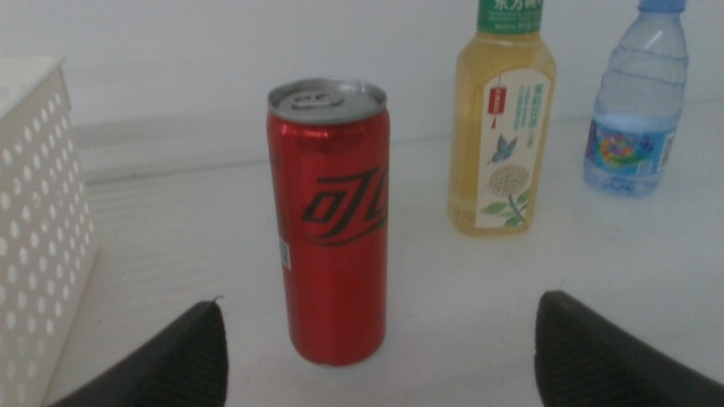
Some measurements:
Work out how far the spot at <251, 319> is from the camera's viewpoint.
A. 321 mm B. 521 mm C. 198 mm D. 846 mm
A
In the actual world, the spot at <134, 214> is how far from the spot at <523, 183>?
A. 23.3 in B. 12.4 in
B
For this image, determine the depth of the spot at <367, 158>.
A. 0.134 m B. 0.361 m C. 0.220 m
C
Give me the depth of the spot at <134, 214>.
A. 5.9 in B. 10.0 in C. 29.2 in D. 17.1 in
D
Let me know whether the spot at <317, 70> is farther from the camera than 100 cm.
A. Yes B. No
B
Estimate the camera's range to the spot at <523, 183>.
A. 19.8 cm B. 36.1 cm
B
